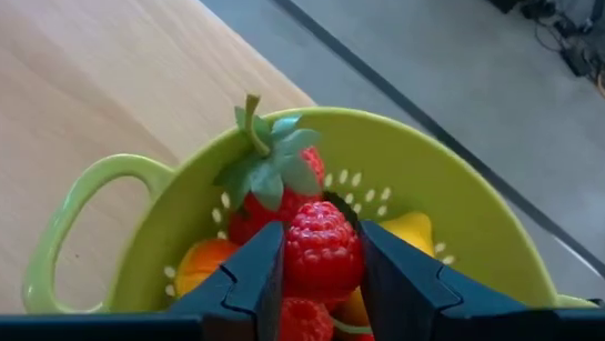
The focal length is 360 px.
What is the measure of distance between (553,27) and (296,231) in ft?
9.450

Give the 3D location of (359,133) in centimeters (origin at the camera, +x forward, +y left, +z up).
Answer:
(14.9, -2.3, 1.5)

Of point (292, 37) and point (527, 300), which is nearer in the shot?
point (527, 300)

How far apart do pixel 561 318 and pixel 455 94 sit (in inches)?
77.23

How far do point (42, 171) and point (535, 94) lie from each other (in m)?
2.325

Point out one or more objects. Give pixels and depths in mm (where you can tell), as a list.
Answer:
- lime-green bowl (462, 213): 154 mm
- red raspberry (322, 248): 95 mm
- strawberry (272, 187): 115 mm
- yellow lemon (412, 236)

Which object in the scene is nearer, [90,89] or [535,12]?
[90,89]

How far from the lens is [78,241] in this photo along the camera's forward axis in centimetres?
15.9

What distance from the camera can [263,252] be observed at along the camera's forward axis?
83 mm

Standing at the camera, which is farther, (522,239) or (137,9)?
(137,9)

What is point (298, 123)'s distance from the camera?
0.419 ft

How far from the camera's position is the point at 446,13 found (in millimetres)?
2075

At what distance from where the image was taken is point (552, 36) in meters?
2.276

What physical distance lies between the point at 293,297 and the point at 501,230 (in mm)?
97

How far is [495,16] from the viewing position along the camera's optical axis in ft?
7.217

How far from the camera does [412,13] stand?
1991 millimetres

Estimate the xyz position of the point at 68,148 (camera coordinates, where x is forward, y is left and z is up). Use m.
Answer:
(0.175, 0.116, 0.011)

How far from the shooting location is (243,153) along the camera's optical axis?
4.89 inches
